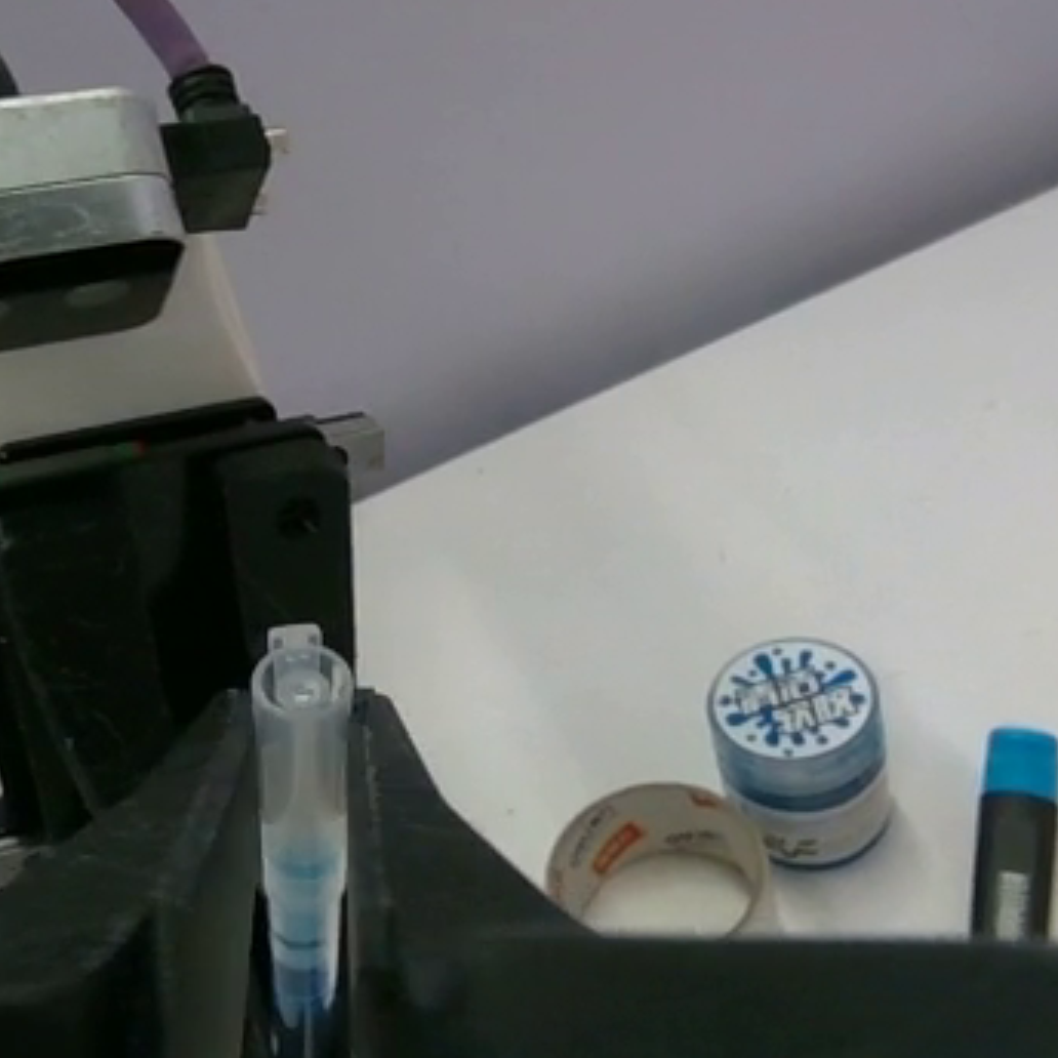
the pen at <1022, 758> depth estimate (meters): 0.47
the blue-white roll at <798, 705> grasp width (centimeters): 6
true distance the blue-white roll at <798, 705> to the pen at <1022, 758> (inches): 4
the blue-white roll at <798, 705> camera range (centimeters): 46
